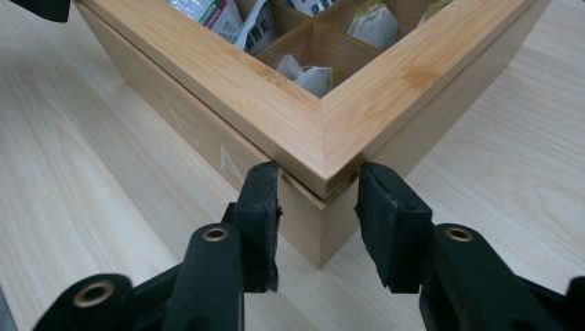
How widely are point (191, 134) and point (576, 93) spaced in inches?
10.98

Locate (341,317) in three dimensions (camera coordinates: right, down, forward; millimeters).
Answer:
(24, 75, 147)

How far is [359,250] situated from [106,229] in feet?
0.49

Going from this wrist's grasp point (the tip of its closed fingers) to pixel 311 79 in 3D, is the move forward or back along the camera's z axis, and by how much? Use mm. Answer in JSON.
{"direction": "forward", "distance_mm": 40}

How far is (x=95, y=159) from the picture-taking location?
0.21m

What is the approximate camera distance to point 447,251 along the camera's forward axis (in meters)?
0.06

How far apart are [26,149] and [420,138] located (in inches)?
10.60

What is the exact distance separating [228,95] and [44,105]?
0.24 meters

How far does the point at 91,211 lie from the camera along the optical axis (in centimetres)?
18.9

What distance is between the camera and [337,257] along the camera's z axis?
16.4cm

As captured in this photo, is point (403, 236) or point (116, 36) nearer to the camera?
point (403, 236)

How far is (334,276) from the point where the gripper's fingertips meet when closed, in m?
0.07

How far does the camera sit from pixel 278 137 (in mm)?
82

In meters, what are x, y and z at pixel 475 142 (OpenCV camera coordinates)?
(0.124, -0.015, 0.202)

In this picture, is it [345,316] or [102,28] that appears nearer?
[345,316]

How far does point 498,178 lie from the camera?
186mm

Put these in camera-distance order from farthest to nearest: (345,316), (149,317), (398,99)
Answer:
(345,316) > (398,99) > (149,317)

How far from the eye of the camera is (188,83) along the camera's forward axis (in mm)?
106

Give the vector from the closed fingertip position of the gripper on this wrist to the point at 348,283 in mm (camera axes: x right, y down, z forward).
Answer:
(21, 55, 44)

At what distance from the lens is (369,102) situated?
0.283ft

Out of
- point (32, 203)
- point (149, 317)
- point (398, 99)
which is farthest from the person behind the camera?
point (32, 203)

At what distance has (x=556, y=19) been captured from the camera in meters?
0.27

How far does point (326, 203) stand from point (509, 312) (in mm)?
47

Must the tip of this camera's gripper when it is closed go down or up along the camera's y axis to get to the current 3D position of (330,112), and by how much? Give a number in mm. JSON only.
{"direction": "up", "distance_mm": 21}

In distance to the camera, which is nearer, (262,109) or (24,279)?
(262,109)

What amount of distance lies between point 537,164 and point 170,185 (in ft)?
0.78

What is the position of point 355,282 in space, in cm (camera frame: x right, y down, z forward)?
(3.3, 6.1, 15.6)
